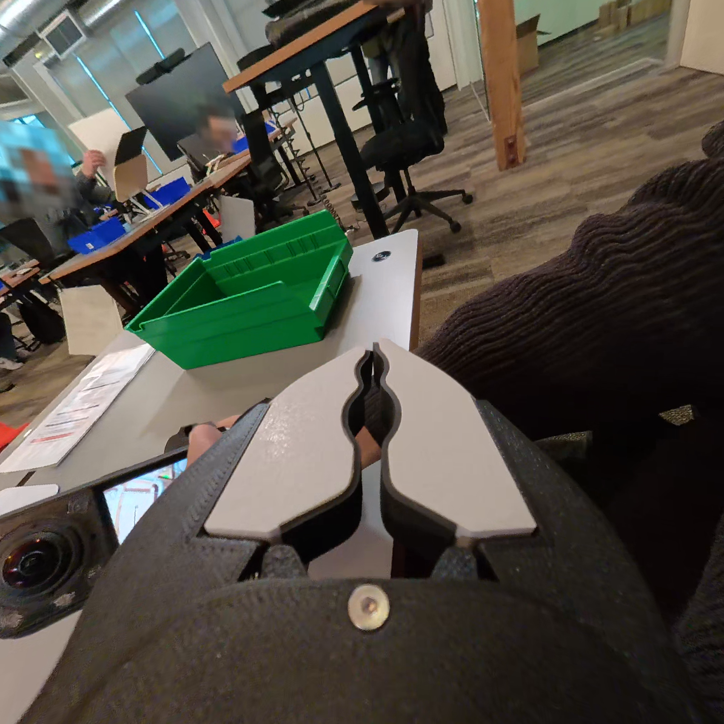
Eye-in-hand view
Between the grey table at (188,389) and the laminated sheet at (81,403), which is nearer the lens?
The grey table
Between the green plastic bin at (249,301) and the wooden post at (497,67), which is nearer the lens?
The green plastic bin
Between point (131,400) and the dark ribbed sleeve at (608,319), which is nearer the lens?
The dark ribbed sleeve at (608,319)
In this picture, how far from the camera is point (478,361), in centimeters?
19.9 centimeters
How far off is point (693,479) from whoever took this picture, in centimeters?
17.5 centimeters
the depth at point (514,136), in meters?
2.368 meters
